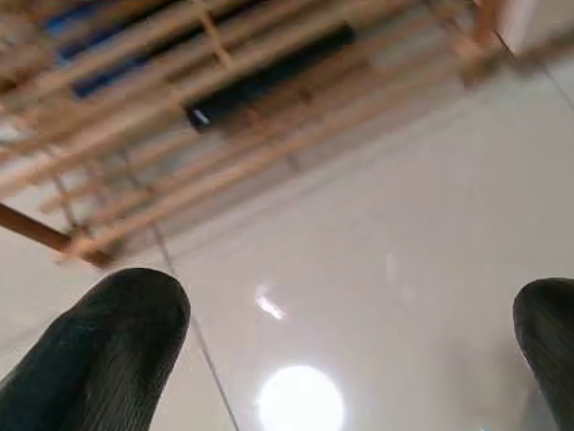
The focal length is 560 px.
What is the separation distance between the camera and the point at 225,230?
768 millimetres

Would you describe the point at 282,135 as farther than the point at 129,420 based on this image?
Yes

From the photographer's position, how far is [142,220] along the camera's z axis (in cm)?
74.3

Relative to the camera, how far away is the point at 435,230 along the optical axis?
0.725m

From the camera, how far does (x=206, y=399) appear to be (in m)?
0.710

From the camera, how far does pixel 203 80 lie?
20.94 inches

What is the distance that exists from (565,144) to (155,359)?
791mm

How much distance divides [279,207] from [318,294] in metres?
0.133

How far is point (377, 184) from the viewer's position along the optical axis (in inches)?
29.69

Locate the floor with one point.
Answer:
[408, 268]

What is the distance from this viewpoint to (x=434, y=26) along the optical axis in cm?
80.3

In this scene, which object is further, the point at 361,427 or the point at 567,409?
the point at 361,427

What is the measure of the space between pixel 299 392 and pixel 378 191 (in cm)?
28.5

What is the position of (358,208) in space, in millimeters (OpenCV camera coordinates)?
(97, -8, 747)

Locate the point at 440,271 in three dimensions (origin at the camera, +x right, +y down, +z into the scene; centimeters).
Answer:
(19.8, 7.3, 70.7)

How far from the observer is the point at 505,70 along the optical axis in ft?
2.586

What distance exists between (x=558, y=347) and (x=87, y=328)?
71 mm
